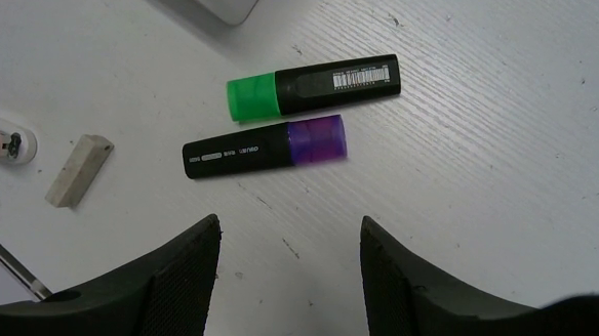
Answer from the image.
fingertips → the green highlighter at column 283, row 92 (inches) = 4.5
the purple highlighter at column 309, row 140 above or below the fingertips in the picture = above
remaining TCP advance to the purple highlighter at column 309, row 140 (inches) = 3.4
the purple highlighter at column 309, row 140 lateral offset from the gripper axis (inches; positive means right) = 0.3
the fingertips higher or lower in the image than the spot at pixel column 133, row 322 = higher
